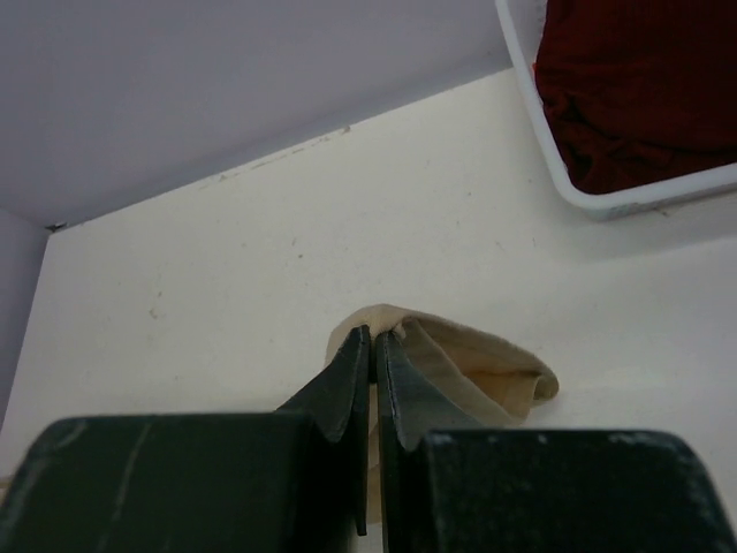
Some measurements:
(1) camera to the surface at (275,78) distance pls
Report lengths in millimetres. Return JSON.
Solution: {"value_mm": 654}
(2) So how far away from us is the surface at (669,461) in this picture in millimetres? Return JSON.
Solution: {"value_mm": 32}
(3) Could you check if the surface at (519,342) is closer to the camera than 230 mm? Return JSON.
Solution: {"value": false}
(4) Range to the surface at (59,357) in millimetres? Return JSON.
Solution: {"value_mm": 752}
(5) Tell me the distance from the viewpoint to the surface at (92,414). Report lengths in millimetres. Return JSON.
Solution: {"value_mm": 678}
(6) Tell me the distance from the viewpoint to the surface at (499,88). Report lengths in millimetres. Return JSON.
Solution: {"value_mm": 629}
